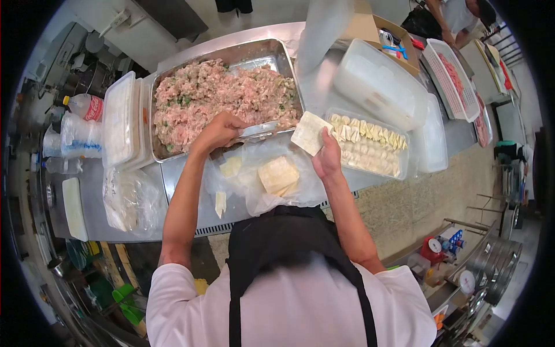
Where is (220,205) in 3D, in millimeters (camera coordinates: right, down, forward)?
(-177, 102, 525)

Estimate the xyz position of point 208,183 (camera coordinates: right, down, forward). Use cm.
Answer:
(-21.2, 3.3, 52.4)

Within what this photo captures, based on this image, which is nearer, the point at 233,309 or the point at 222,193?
the point at 233,309

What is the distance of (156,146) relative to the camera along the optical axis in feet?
1.56

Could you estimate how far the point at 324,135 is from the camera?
0.38 meters

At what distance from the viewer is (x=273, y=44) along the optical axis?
455 millimetres

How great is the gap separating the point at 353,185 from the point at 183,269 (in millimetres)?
535

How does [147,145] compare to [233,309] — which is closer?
[233,309]

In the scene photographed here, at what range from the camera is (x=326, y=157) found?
0.37m

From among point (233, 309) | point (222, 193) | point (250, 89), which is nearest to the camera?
point (233, 309)

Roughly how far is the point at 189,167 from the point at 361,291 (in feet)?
1.20

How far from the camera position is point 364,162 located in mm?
503

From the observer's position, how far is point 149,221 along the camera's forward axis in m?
0.46

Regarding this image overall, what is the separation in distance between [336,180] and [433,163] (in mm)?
501

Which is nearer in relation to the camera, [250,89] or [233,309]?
[233,309]

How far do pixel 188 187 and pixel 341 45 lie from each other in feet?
2.13

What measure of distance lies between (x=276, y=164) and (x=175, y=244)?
325 mm

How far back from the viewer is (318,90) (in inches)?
21.70

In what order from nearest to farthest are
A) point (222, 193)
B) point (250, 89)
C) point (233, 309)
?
point (233, 309)
point (250, 89)
point (222, 193)

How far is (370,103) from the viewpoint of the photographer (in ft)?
1.52

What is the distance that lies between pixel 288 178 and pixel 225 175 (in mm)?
185

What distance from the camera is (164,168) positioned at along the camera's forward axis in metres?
0.53

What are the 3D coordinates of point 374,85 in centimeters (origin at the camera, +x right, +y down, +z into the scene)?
(31.9, -29.0, 46.9)
